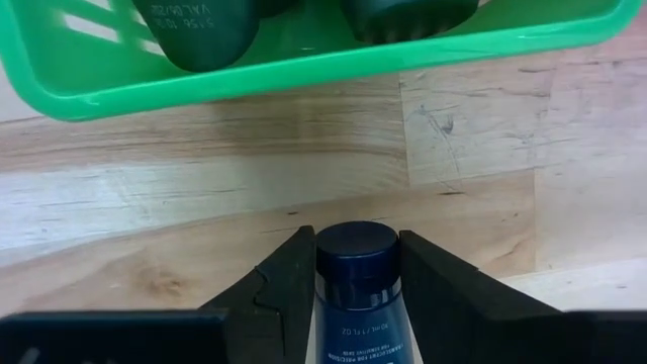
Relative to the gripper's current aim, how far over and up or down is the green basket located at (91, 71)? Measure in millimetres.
57 mm left and 55 mm up should do it.
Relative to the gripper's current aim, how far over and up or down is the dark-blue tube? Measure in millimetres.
1 mm right and 21 mm down should do it.
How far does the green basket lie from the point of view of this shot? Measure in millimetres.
Looks like 64 mm.
